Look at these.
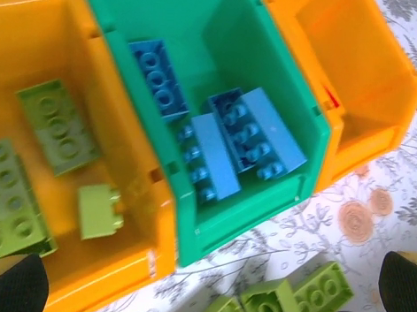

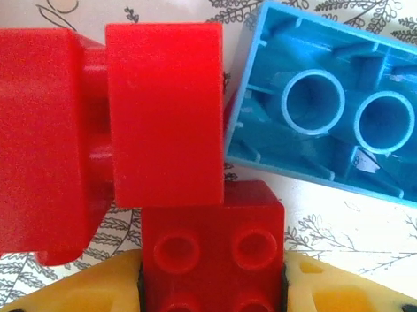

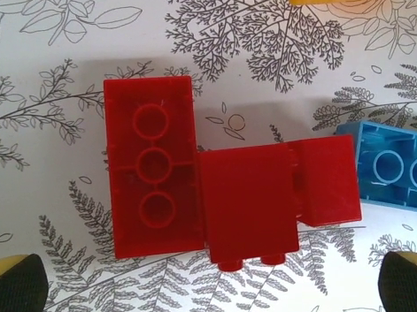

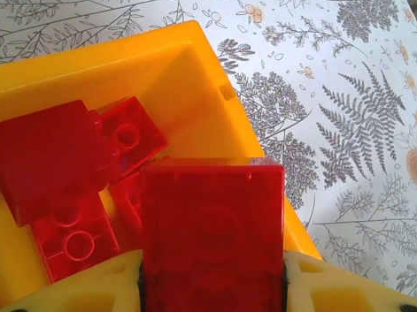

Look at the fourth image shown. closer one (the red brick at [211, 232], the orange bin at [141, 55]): The red brick
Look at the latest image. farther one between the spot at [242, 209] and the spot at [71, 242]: The spot at [71, 242]
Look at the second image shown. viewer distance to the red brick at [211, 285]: 7.7 cm
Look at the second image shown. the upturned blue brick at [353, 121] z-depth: 7.0 cm
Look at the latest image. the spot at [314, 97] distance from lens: 29.1 cm
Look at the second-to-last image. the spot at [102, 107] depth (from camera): 14.4 cm
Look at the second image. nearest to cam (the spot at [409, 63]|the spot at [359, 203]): The spot at [409, 63]
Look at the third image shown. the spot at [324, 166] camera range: 12.3 cm
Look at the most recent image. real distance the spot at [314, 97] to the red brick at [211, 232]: 23.9 cm
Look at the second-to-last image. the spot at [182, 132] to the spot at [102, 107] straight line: 4.1 cm
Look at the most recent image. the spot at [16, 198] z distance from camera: 11.6 cm
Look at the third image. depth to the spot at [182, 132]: 12.7 cm
